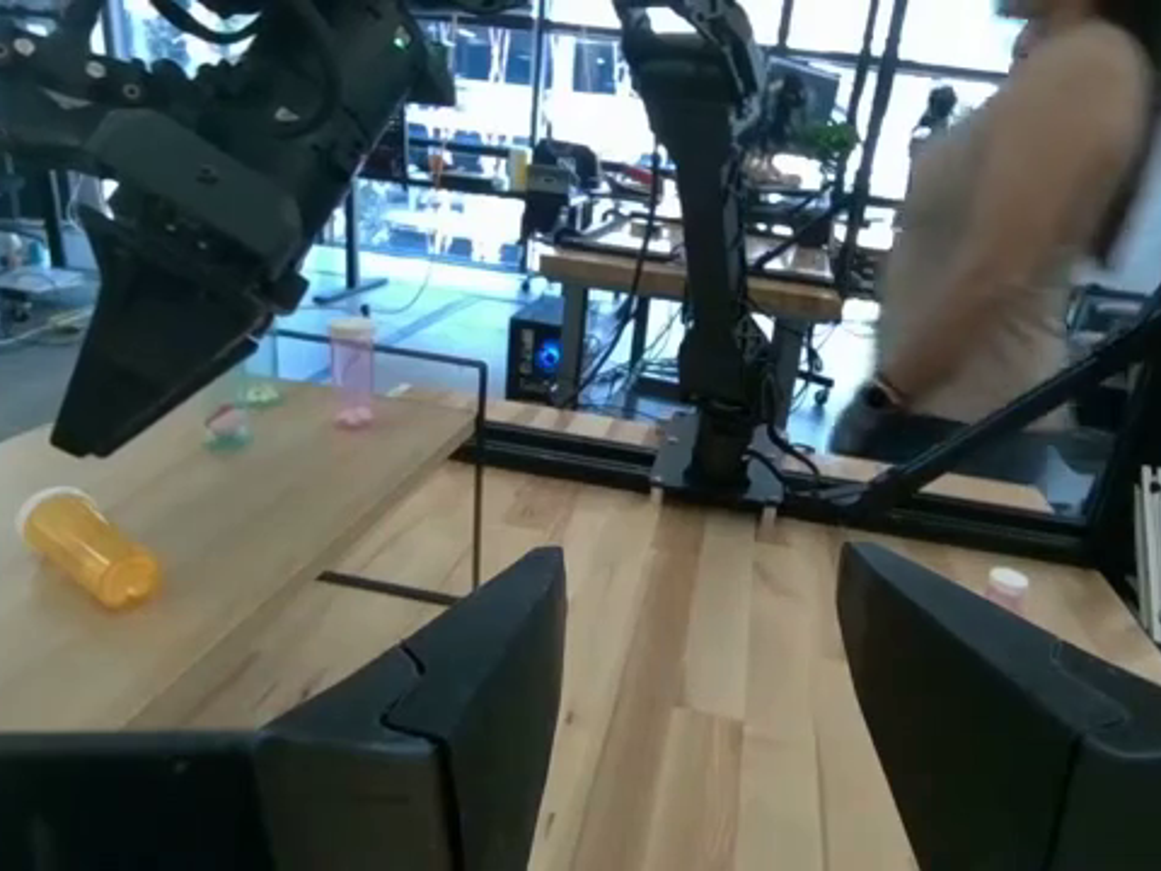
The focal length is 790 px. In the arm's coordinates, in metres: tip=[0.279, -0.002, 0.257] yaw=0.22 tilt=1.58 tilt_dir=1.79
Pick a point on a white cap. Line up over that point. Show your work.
White cap: at (22, 516)
Where the gripper would land: below the picture
Error right in the picture ≈ -0.233 m
Error up in the picture ≈ 0.177 m
Picture right, in the arm's axes = (cos(yaw), sin(yaw)) = (cos(0.22), sin(0.22)) = (0.976, 0.218)
Picture up, in the arm's axes = (-sin(yaw), cos(yaw)) = (-0.218, 0.976)
Move = error right × picture right + error up × picture up = -0.233 × (0.976, 0.218) + 0.177 × (-0.218, 0.976) = (-0.266, 0.122) m
New position = tip + move = (0.279, -0.002) + (-0.266, 0.122) = (0.013, 0.120) m
Distance to move = √((-0.266)² + 0.122²) = 0.293 m
Lined up before moving (within 0.02 m)? 0.293 ≥ 0.02, so no
